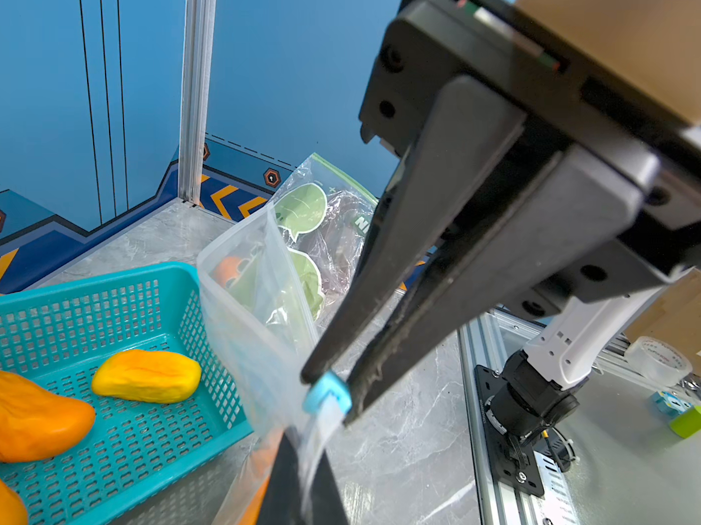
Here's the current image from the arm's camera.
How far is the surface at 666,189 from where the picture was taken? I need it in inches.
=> 3.8 in, roughly.
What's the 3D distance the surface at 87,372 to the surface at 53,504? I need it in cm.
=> The distance is about 14.3 cm.
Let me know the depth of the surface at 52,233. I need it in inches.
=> Roughly 19.3 in.
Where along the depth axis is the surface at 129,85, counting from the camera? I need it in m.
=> Around 0.547 m.
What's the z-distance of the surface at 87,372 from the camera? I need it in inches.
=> Roughly 15.5 in.
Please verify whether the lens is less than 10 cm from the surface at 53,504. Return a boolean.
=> False
